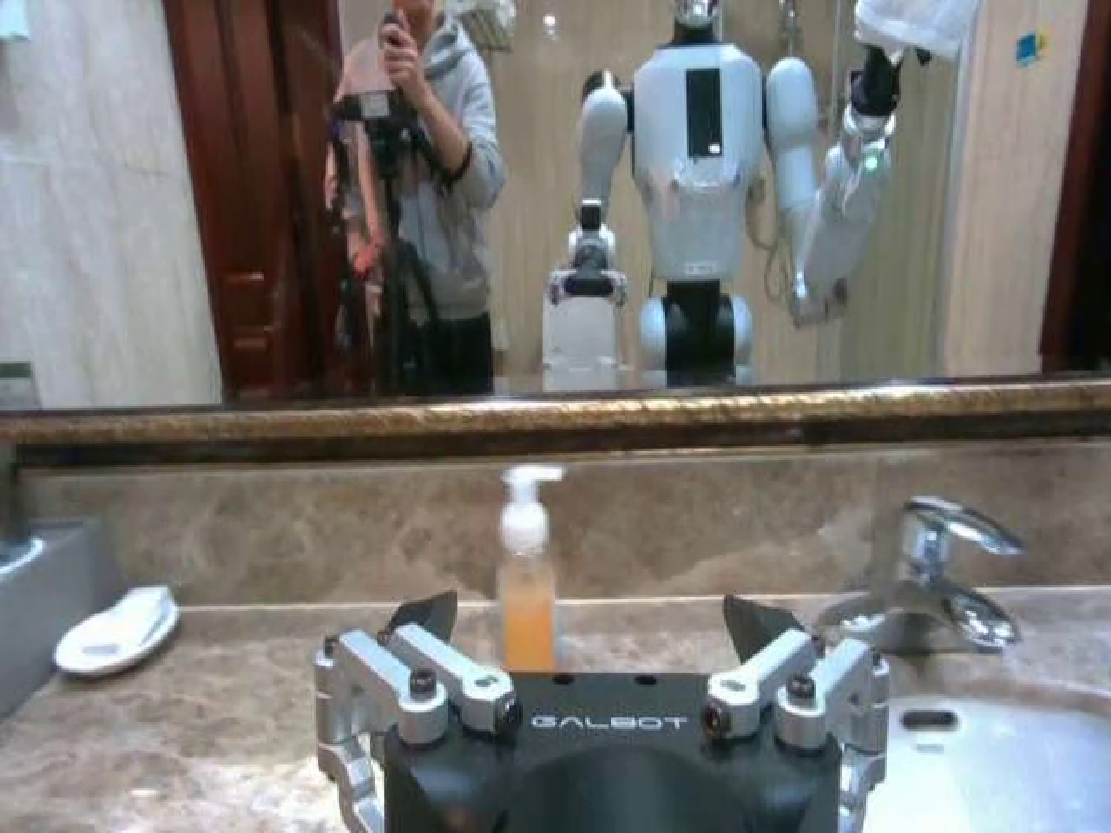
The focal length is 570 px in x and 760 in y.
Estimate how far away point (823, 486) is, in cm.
47.9
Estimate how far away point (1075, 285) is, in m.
1.241
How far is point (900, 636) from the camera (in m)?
0.426
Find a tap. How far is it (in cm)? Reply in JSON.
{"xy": [912, 611], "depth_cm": 41.2}
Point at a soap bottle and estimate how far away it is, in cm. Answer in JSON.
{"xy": [526, 573], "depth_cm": 40.6}
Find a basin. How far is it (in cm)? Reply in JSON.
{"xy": [981, 764], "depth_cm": 34.9}
